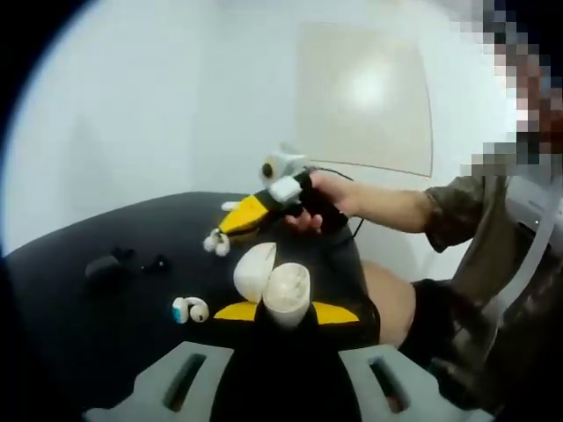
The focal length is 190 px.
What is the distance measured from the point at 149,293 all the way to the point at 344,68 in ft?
2.847

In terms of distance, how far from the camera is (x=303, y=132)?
65.8cm

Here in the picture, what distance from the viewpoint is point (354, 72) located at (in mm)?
548

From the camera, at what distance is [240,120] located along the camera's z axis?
0.677 meters

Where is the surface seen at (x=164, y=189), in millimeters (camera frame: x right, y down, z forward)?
(-517, -114, 655)

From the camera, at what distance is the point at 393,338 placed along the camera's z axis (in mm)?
207

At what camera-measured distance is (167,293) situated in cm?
12.9

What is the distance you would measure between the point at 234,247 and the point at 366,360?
0.213 metres

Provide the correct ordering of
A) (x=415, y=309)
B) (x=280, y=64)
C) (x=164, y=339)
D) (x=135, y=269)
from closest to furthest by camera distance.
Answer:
(x=164, y=339) < (x=135, y=269) < (x=415, y=309) < (x=280, y=64)

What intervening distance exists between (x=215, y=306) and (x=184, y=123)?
82.9 cm

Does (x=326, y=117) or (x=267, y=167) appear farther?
(x=326, y=117)

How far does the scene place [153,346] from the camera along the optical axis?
0.238 feet

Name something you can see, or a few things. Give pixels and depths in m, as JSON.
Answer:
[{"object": "open white oval charging case", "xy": [273, 280], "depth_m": 0.100}]

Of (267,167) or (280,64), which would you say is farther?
(280,64)

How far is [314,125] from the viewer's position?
643mm

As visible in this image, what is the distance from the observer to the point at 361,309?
4.72 inches

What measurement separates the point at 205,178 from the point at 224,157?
0.134 meters

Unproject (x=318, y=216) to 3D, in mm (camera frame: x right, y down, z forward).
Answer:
(40, 0, 237)
